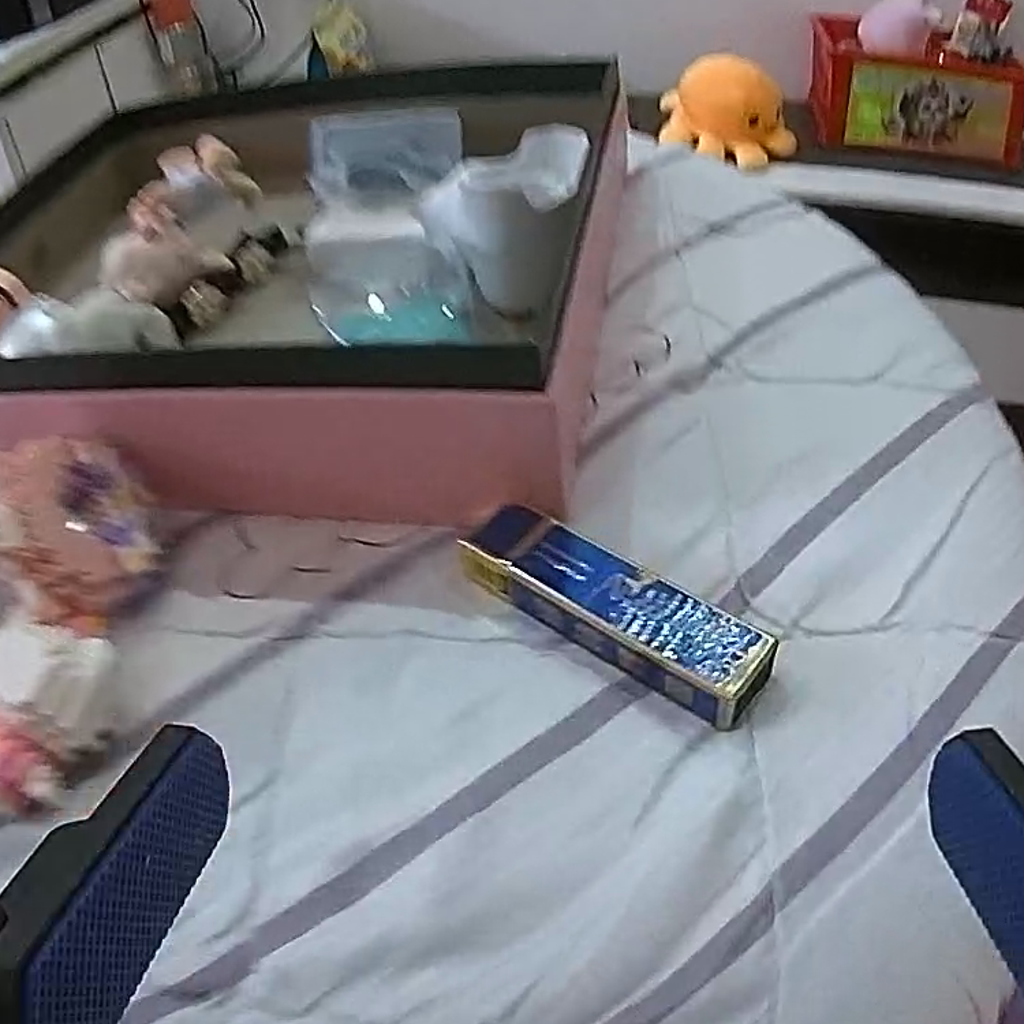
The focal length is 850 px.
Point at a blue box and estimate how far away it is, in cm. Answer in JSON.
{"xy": [624, 616], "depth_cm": 19.1}
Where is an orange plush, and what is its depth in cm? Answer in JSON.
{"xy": [727, 111], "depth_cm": 104.7}
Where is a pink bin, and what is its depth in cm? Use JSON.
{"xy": [221, 438], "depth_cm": 21.9}
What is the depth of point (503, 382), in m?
0.198
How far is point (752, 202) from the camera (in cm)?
35.1
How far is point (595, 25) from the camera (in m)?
1.241
